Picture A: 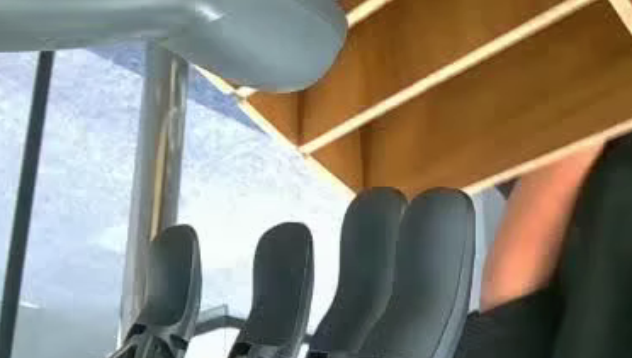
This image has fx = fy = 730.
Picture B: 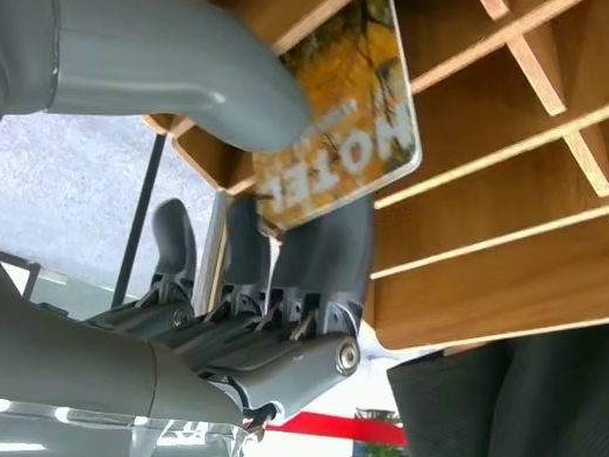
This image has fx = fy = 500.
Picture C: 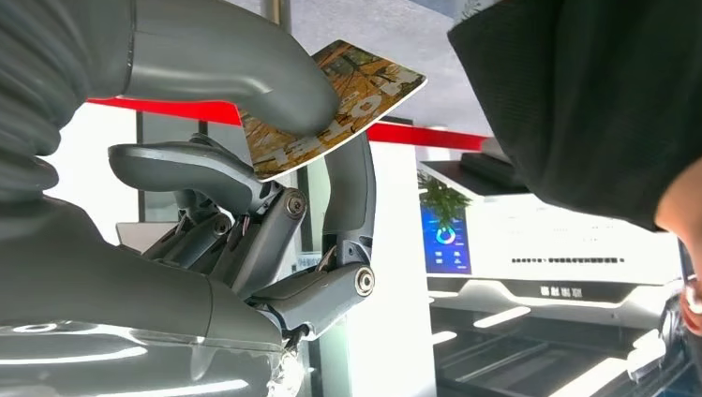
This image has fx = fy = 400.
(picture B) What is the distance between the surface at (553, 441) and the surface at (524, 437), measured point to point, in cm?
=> 3
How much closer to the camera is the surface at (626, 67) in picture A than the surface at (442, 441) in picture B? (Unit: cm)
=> 43
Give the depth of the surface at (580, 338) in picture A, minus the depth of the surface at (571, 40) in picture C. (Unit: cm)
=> 13
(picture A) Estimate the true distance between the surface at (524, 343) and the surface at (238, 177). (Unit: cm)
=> 165
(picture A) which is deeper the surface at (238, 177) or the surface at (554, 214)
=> surface at (238, 177)
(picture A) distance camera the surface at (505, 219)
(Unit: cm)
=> 73
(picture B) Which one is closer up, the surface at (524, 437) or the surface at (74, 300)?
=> surface at (524, 437)
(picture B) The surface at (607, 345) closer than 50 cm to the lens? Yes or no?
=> no
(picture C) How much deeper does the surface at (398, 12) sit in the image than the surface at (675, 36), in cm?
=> 159
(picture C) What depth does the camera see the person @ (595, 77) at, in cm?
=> 51
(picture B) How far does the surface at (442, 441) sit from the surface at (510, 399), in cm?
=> 10
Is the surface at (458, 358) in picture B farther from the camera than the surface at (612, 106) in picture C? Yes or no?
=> yes
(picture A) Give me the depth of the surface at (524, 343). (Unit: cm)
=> 67
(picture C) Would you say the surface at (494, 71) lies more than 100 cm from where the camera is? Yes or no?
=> no
